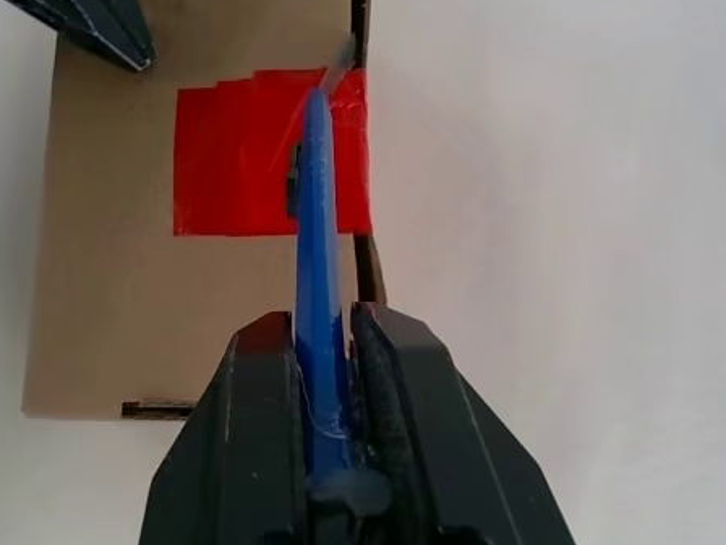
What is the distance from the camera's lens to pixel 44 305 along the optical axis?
141 millimetres

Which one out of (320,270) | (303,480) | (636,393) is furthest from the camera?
(636,393)

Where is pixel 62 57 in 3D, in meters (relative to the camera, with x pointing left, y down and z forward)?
(0.076, -0.054, 0.153)

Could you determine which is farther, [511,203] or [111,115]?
[511,203]

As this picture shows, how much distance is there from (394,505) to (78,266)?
0.108m

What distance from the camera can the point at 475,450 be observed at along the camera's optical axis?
65 mm

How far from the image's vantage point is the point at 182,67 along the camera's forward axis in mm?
153

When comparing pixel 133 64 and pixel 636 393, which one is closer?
pixel 133 64

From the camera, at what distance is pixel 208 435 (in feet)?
0.212

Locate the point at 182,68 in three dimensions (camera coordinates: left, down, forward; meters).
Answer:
(0.045, -0.050, 0.153)

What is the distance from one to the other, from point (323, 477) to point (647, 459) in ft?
0.636

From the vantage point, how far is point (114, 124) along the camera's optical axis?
15.0 centimetres

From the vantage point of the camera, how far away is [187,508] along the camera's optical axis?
5.8cm

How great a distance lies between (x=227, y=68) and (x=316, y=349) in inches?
3.91

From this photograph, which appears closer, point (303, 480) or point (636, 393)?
point (303, 480)

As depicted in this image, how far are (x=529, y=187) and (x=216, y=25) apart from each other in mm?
131

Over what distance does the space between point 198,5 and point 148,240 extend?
6.2 cm

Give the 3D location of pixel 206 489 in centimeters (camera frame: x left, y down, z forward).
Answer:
(1.5, 2.0, 5.9)

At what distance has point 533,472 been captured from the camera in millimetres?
66

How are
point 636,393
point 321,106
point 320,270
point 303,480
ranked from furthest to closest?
point 636,393
point 321,106
point 320,270
point 303,480

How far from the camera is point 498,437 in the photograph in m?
0.068

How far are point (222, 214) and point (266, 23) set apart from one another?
1.98 inches

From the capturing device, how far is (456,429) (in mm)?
67
